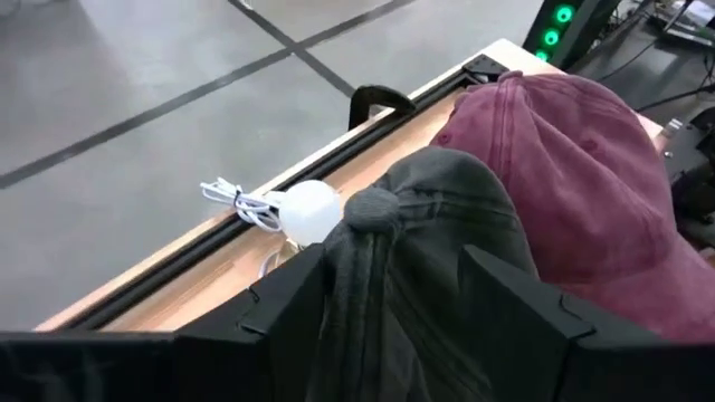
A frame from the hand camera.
Forward gap along the tool axis between gripper tips and the grey hat, in inches? Format: JSON
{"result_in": 1.1}
Determine whether the grey hat is positioned to the right of the gripper in the frame. Format: JSON
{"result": true}
What vertical offset, in the gripper frame, lies between the grey hat and the gripper's approach axis, in inches? Format: JSON Count down as positive.
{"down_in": -0.4}
